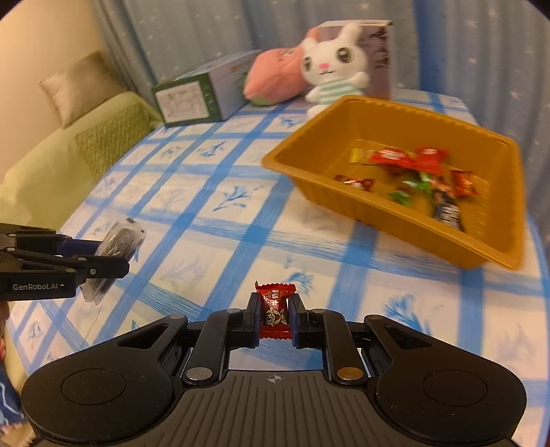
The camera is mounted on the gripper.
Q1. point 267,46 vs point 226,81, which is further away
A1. point 267,46

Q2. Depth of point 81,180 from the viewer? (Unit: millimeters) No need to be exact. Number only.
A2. 1077

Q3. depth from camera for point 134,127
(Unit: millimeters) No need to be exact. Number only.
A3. 1105

